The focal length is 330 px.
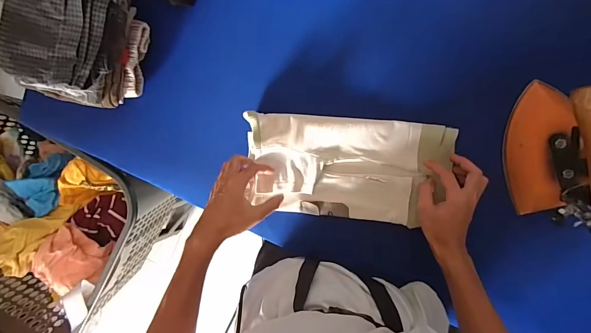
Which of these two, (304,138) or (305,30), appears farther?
(305,30)

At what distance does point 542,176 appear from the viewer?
49.2 centimetres

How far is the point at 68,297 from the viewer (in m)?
0.669

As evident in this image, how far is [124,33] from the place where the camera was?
55.1cm

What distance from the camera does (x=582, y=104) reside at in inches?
15.90

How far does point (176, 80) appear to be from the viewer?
61.1cm

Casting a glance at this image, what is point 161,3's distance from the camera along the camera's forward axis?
0.559 meters

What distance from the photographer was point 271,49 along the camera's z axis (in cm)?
68.7

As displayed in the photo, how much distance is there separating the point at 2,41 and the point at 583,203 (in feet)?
2.828

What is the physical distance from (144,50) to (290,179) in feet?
1.089

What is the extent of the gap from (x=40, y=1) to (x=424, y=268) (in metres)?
0.764

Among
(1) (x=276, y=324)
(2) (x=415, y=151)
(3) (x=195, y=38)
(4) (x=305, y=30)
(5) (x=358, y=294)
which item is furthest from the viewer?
(4) (x=305, y=30)

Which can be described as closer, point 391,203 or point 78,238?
point 391,203

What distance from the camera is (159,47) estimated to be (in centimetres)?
58.3

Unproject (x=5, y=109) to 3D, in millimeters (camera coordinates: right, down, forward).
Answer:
(-612, -119, 692)

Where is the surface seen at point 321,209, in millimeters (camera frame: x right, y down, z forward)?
(44, 72, 550)

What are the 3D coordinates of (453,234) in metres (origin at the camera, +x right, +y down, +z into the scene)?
(0.220, 0.094, 0.456)

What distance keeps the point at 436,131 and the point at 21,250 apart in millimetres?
876

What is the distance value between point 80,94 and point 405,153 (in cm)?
52.9

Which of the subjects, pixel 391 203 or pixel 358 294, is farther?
pixel 391 203

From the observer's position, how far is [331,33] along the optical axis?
2.232 ft

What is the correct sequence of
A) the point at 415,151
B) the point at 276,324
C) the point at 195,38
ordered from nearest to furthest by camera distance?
the point at 276,324 → the point at 415,151 → the point at 195,38

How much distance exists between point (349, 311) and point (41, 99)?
0.615 meters
